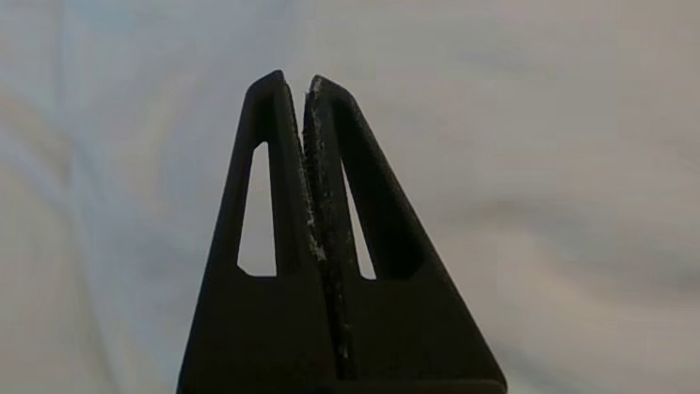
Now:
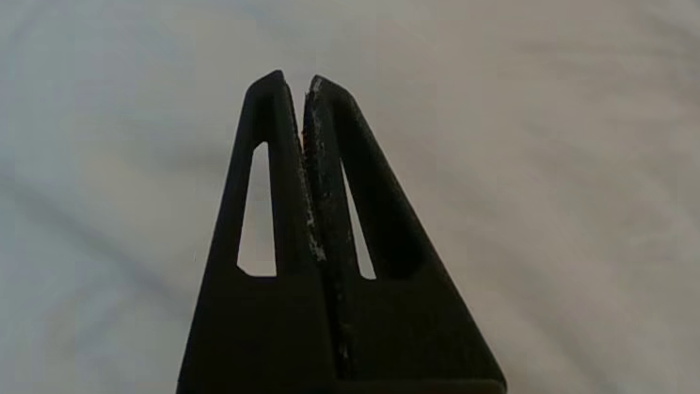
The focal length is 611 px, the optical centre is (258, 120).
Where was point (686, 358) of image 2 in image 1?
out of view
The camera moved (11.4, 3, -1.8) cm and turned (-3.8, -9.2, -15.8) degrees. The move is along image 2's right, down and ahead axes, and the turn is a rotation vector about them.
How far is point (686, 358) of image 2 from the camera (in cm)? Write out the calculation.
Same point in image 1: out of view, so can't triangulate
Estimated depth: about 21.7 cm
